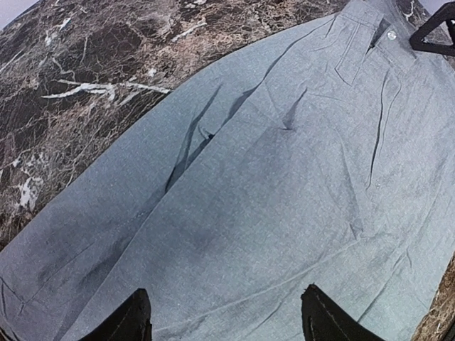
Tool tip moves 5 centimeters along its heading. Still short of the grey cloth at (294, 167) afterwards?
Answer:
yep
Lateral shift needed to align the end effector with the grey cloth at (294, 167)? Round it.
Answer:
right 2 inches
